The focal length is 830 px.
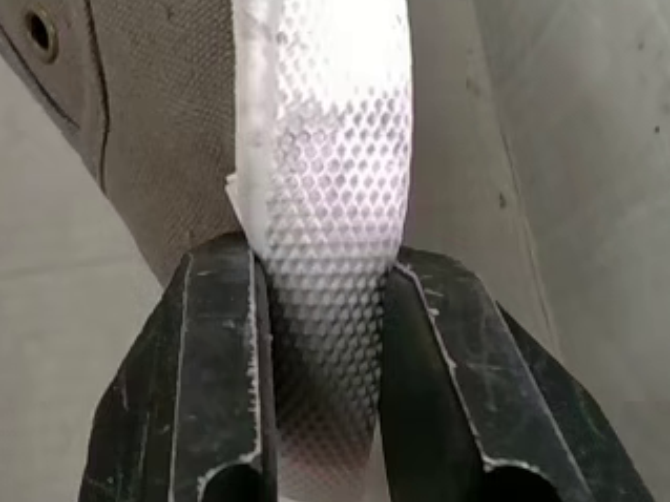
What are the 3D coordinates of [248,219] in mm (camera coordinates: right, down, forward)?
(-9, -3, 83)

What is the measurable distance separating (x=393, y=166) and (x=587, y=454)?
0.032 meters

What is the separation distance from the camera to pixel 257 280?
0.078 meters

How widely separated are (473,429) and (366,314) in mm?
22

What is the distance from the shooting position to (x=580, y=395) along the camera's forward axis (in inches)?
2.82

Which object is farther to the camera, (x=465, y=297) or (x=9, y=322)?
(x=9, y=322)

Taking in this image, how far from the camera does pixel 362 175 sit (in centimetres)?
8.1

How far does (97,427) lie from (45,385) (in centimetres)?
15.4

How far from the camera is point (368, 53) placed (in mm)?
81

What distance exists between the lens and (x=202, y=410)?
0.207 ft

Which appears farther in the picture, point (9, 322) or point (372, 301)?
point (9, 322)

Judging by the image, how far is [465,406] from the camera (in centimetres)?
6.7

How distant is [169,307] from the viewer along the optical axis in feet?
0.243

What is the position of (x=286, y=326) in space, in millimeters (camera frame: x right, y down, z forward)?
(-5, 8, 84)

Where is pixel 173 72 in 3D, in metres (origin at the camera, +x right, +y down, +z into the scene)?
(-0.020, -0.023, 0.103)

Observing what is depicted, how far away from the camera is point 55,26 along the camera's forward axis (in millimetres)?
125

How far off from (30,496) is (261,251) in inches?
5.93

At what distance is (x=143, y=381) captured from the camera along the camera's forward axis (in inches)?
2.65
